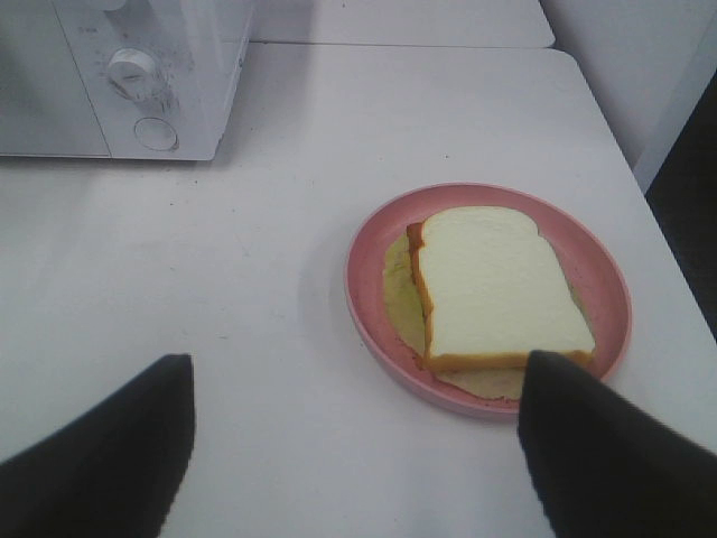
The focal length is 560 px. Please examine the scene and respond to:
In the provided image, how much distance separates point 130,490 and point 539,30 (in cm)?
76.0

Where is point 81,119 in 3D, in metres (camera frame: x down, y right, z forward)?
(-0.110, -0.237, 0.484)

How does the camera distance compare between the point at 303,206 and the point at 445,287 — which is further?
the point at 303,206

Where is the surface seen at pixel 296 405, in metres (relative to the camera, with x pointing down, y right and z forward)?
(0.107, -0.042, 0.379)

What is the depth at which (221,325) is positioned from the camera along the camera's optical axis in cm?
42.0

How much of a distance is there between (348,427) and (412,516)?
6.6 cm

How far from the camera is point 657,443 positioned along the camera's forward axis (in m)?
0.082

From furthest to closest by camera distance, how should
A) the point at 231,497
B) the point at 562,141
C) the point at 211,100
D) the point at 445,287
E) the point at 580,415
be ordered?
1. the point at 562,141
2. the point at 211,100
3. the point at 445,287
4. the point at 231,497
5. the point at 580,415

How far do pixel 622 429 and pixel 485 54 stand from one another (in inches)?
26.16

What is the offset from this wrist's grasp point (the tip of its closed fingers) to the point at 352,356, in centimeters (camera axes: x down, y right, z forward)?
(4.8, -0.4, 28.4)

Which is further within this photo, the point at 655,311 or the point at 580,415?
the point at 655,311

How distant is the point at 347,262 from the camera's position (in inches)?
16.90

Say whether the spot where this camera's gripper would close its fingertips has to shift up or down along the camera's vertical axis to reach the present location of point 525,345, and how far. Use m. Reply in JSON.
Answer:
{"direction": "down", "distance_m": 0.033}

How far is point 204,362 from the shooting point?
0.399 metres

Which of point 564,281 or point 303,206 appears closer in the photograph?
point 564,281

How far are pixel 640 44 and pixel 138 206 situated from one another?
0.513 metres

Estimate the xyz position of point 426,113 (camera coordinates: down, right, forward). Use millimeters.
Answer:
(-144, 73, 603)

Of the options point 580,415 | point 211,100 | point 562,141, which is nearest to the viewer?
point 580,415

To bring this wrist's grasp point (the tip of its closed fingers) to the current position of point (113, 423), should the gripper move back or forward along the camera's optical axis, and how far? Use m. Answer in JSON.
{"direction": "back", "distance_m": 0.034}

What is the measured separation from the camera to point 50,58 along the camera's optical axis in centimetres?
44.1

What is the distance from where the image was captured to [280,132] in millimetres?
575

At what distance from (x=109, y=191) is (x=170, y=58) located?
14.5 centimetres

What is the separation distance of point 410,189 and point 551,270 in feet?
0.546

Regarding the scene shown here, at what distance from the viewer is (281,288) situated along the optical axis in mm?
443

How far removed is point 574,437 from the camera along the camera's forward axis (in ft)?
0.319

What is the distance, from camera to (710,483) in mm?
71

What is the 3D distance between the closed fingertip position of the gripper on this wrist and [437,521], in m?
0.254
